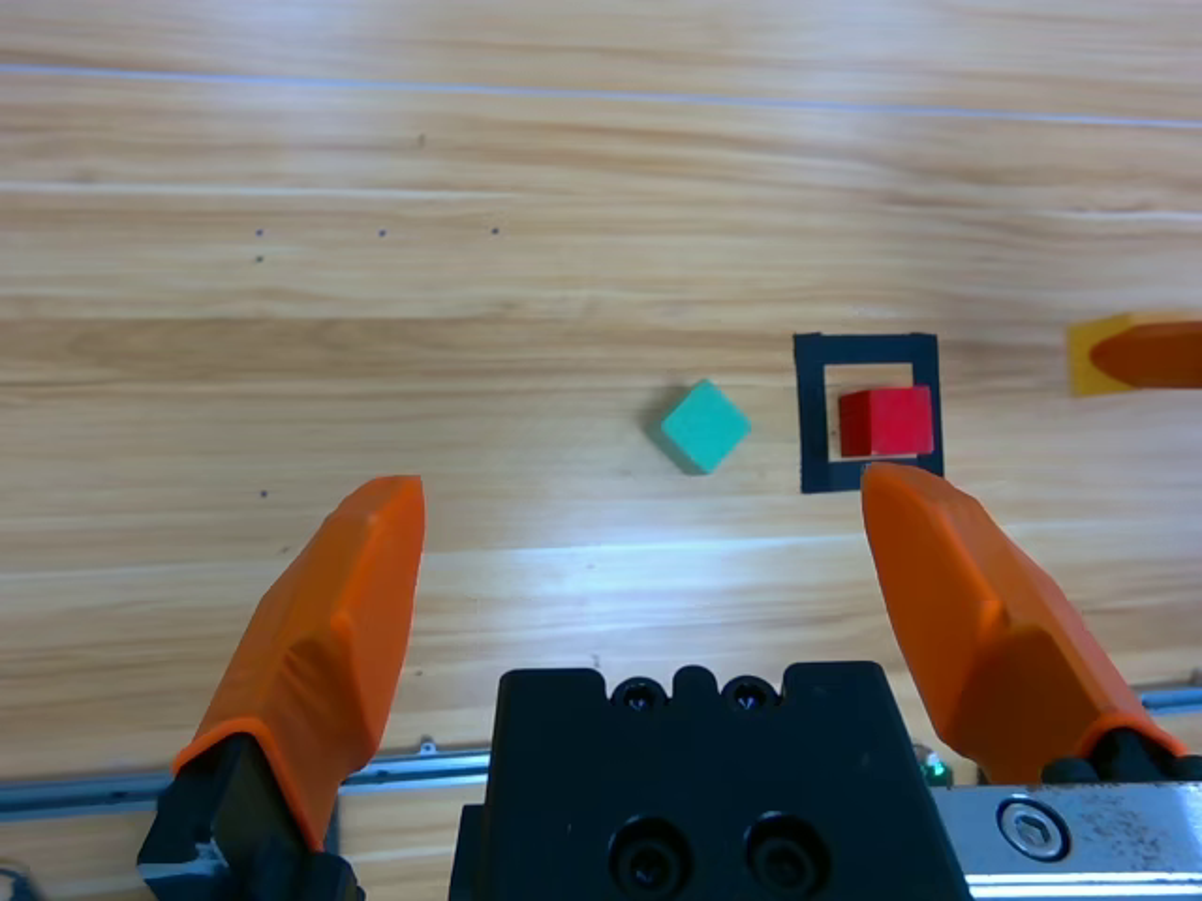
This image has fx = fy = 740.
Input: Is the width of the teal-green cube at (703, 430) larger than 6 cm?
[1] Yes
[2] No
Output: 2
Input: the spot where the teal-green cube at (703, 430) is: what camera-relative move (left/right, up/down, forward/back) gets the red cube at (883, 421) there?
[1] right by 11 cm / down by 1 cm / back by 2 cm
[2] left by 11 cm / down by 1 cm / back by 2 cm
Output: 2
